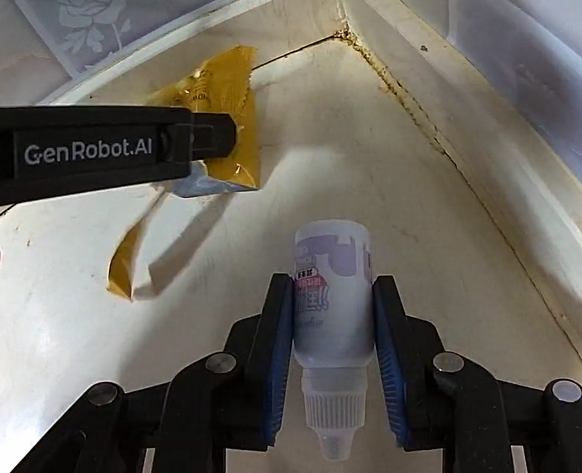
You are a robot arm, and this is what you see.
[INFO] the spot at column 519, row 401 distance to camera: 0.069 metres
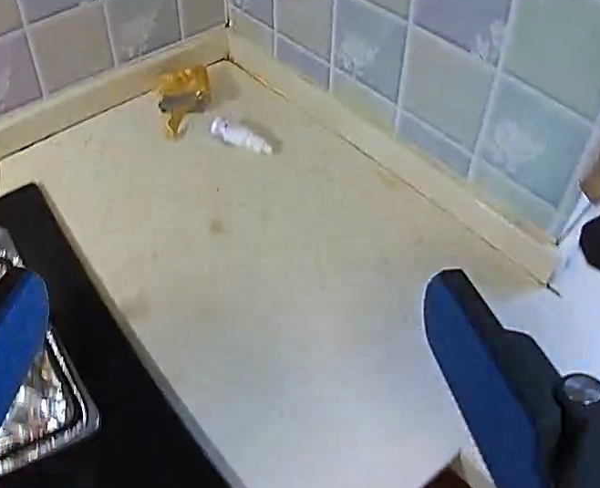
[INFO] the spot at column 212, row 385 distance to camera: 0.485 metres
